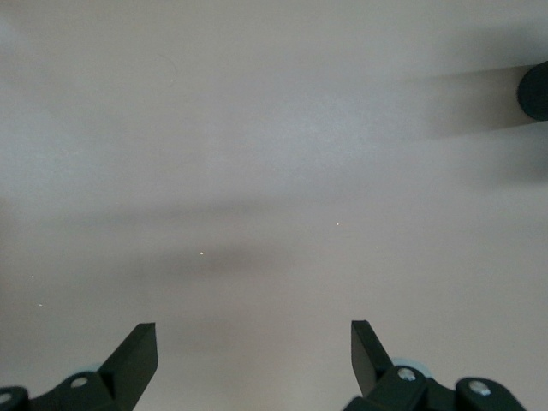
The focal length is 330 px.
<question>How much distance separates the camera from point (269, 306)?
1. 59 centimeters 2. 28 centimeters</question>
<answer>1</answer>
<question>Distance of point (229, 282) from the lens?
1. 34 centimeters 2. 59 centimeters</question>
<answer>2</answer>
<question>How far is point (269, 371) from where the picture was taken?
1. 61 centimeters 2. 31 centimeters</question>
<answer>1</answer>
